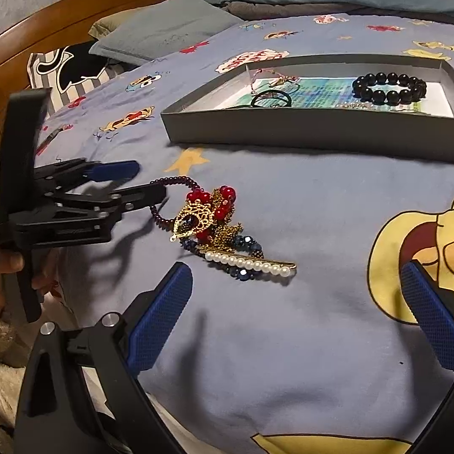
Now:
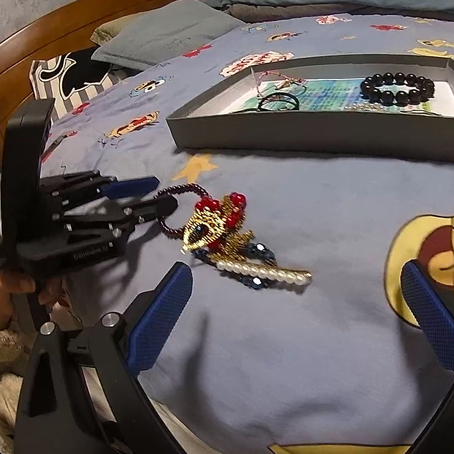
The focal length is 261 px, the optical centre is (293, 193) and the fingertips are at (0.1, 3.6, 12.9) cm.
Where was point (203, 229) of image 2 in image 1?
[193, 220]
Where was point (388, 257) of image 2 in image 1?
[371, 251]
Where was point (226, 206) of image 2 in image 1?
[216, 199]
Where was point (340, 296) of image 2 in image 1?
[325, 289]
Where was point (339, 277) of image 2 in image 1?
[324, 270]
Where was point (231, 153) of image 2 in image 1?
[223, 148]
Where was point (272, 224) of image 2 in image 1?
[263, 219]
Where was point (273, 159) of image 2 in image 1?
[265, 154]
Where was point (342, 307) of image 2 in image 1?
[326, 300]
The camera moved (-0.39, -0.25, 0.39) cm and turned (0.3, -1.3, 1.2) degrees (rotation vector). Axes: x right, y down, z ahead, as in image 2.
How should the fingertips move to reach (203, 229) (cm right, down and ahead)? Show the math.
Same point in image 1: (193, 220)
Lens distortion: small
Without the rotation = (193, 220) rotated by (-0.3, 1.3, -1.2) degrees = (200, 223)
Disparity in y = 223 - 229 = -6 px, too small to triangulate
Depth by eye ~ 16.7 cm
Right of the camera ~ -6.1 cm
Down from the camera ~ 2.4 cm
From the fingertips = (right, down, depth) - fingertips = (-6.1, 2.4, 16.7) - (0.1, 3.6, 12.9) = (-6.2, -1.2, 3.8) cm
Between the fingers? no
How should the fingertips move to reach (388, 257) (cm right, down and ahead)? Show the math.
Same point in image 1: (371, 251)
Lens distortion: small
Without the rotation = (371, 251) rotated by (-0.3, 1.3, -1.2) degrees = (379, 251)
Disparity in x = 379 - 388 = -9 px, too small to triangulate
Depth by eye ~ 12.7 cm
Right of the camera ~ 4.9 cm
Down from the camera ~ 3.4 cm
From the fingertips = (right, down, depth) - fingertips = (4.9, 3.4, 12.7) - (0.1, 3.6, 12.9) = (4.8, -0.2, -0.2) cm
Between the fingers? maybe
